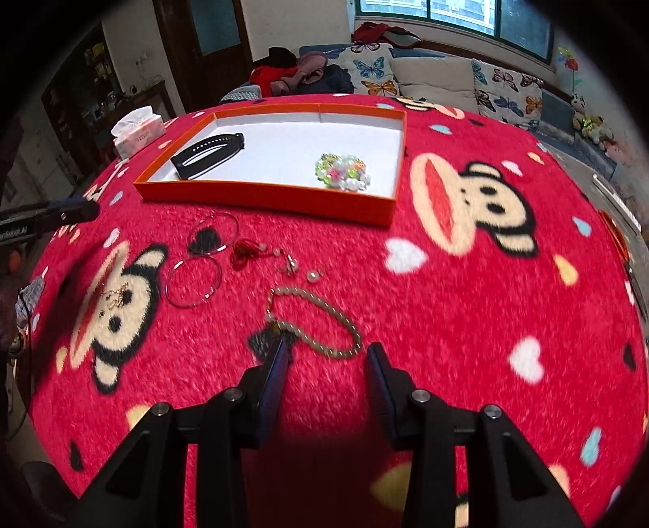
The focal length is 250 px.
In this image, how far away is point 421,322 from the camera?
14.4 cm

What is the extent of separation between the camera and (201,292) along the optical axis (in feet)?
0.547

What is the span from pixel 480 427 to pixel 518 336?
10.0 cm

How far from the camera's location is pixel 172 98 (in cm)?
164.5

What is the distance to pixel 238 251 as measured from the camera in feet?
0.587

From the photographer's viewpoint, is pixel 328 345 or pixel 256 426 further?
pixel 328 345

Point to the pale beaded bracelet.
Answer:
(325, 321)

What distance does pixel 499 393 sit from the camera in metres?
0.109

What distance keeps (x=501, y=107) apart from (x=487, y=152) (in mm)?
1568

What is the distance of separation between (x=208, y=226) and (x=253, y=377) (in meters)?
0.164

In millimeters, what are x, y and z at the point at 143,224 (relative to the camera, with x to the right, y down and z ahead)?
(-205, -64, 221)

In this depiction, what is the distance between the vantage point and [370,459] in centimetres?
10.2

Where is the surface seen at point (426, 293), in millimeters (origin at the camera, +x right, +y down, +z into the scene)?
(67, 8, 155)

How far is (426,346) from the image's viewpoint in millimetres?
135

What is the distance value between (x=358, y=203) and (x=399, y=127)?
0.614 feet

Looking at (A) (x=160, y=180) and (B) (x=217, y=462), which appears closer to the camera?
(B) (x=217, y=462)

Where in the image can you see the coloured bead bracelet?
[343, 171]

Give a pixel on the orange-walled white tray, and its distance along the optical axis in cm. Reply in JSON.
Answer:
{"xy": [268, 197], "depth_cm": 19.3}

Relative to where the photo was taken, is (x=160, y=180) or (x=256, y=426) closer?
(x=256, y=426)

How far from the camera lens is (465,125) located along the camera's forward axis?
0.292 meters
